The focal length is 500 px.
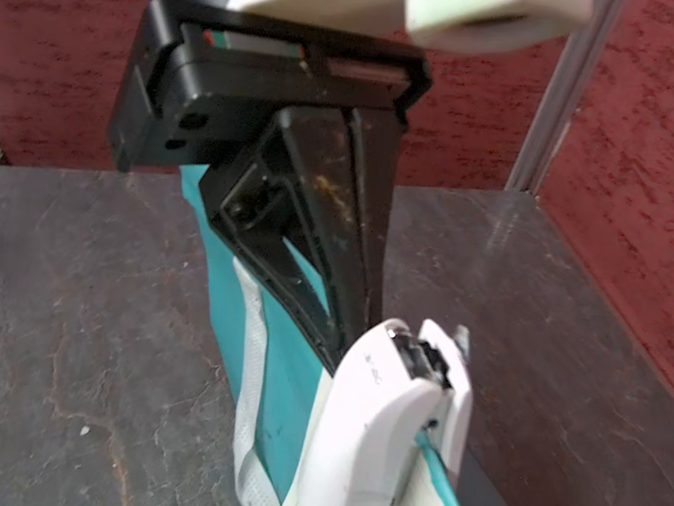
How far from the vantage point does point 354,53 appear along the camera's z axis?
6.63 inches

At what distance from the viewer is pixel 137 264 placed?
519 millimetres

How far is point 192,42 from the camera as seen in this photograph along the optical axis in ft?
0.437

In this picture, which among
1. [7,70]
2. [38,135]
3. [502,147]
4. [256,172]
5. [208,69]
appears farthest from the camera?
[502,147]

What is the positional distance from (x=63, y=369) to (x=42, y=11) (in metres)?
0.364

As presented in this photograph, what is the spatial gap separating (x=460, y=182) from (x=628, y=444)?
444mm

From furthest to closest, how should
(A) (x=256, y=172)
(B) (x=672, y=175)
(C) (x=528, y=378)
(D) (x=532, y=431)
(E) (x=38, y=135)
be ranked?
(E) (x=38, y=135) > (B) (x=672, y=175) > (C) (x=528, y=378) > (D) (x=532, y=431) > (A) (x=256, y=172)

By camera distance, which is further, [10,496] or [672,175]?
[672,175]

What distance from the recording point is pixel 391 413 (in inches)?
4.27

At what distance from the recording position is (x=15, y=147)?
64.2 centimetres

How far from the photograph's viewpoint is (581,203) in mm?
687

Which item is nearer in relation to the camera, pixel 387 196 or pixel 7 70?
pixel 387 196

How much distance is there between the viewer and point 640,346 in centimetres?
54.9

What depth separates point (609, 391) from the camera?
0.490 meters

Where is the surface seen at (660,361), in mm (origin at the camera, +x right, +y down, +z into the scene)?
(372, 117, 551)

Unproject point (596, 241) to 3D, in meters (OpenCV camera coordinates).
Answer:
(0.348, -0.013, 0.657)

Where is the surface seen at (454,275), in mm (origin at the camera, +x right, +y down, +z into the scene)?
(141, 26, 585)

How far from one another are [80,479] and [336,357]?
11.59 inches

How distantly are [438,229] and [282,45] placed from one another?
51.9 cm

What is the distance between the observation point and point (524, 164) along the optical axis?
0.768m

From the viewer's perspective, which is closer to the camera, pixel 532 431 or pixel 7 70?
pixel 532 431

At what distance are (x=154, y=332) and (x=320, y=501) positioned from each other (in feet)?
1.226

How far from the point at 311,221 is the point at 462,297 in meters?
0.440
